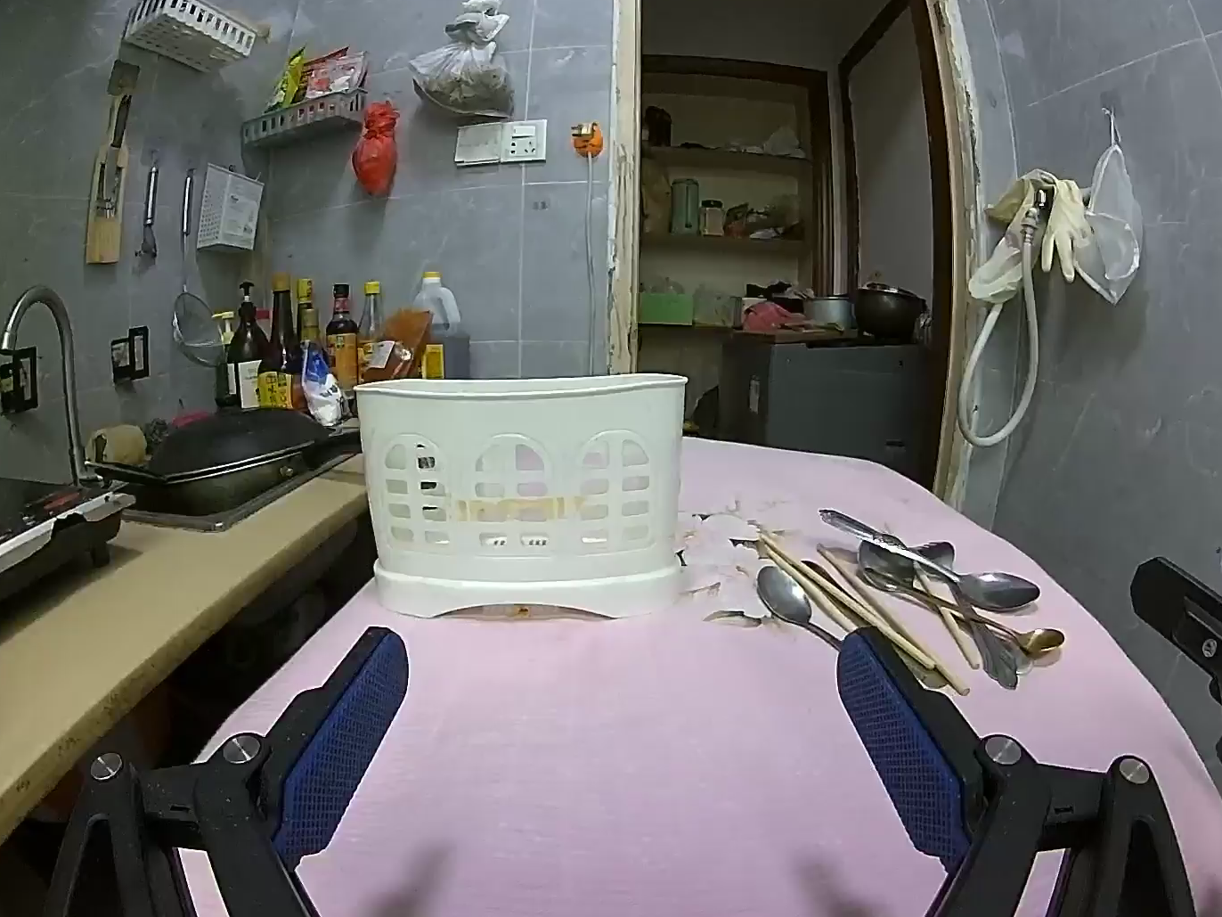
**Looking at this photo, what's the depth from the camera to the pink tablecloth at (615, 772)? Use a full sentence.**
The pink tablecloth lies at roughly 0.185 metres from the camera.

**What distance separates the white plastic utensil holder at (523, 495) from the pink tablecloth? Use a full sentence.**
In the real scene, the white plastic utensil holder and the pink tablecloth are separated by 0.146 metres, point to point.

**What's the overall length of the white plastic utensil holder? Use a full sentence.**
The estimated length of the white plastic utensil holder is 0.176 metres.

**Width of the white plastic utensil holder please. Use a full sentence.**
Edge to edge, the white plastic utensil holder spans 0.120 metres.

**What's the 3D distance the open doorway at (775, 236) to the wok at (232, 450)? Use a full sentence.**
The vector from the open doorway to the wok has a length of 2.113 metres.

